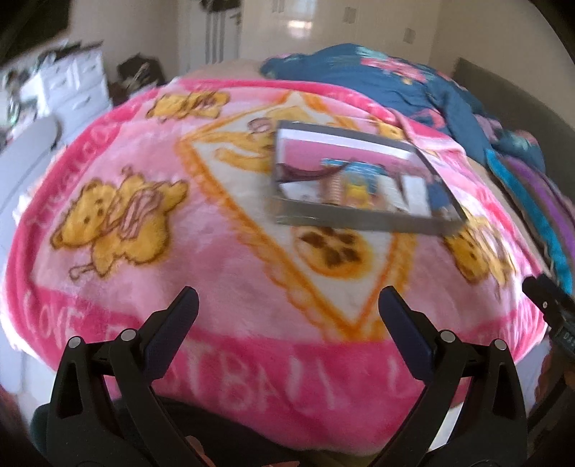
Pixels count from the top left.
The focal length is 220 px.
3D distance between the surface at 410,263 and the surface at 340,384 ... 169 mm
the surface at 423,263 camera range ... 248 mm
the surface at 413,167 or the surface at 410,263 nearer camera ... The surface at 410,263
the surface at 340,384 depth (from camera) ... 149 mm
